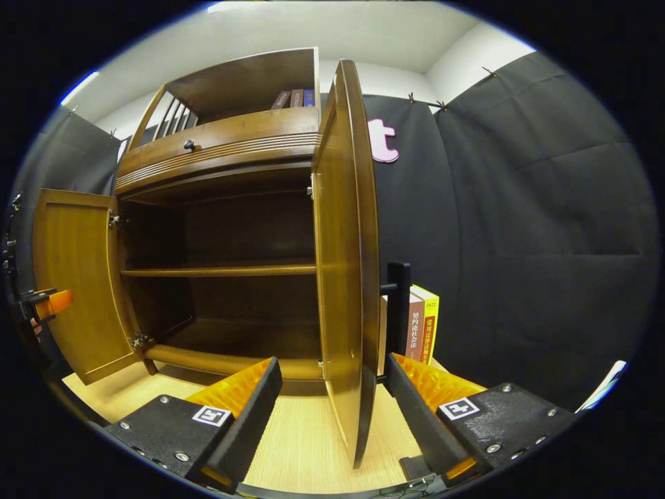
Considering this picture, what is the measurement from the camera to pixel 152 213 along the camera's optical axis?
0.55 metres

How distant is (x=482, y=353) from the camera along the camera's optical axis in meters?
0.74

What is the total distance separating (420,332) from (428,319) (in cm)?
4.1

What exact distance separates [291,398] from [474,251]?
100.3 centimetres

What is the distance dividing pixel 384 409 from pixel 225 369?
0.40m

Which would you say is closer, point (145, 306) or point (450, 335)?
point (145, 306)

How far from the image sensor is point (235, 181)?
49.3cm

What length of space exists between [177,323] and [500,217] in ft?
4.58

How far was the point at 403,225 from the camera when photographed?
1041 millimetres

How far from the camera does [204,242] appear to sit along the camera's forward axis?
2.385ft

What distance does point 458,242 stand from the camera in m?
1.00

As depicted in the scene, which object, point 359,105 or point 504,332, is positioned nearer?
point 359,105

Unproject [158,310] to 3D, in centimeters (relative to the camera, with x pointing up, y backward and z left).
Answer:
(-22.7, -55.5, 58.2)

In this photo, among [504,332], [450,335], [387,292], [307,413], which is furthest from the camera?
[450,335]

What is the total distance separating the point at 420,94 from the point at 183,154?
1796 mm

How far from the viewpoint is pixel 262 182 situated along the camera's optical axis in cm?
53.9

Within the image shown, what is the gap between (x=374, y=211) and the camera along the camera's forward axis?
11.1 cm

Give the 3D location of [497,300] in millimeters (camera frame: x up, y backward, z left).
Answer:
(-241, -743, -707)

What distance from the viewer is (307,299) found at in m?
0.77

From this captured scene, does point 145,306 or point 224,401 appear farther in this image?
point 145,306

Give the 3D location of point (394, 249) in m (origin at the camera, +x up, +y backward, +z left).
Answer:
(-0.001, -1.033, -0.295)

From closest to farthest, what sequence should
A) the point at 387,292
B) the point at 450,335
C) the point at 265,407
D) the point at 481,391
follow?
the point at 481,391
the point at 265,407
the point at 387,292
the point at 450,335

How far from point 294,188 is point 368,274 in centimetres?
62.3
